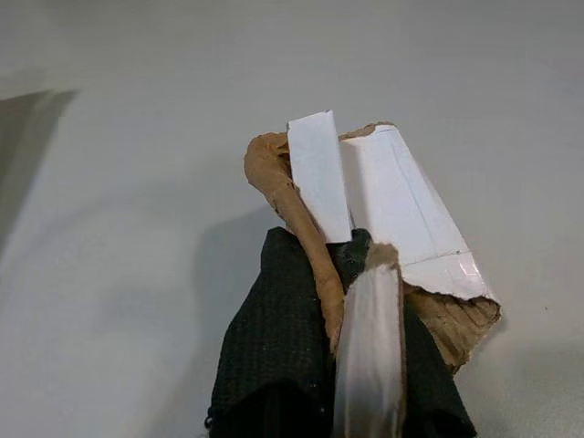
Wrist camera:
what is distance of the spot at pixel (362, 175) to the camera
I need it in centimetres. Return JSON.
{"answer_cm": 12.9}
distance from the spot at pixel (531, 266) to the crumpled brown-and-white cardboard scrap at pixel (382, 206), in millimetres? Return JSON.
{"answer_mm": 60}
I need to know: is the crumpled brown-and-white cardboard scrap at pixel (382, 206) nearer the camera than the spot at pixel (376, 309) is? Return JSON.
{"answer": false}
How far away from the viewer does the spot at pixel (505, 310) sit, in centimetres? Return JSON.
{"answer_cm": 12.0}
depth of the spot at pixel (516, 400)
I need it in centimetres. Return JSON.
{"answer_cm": 10.2}
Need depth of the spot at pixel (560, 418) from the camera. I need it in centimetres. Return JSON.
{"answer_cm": 9.8}
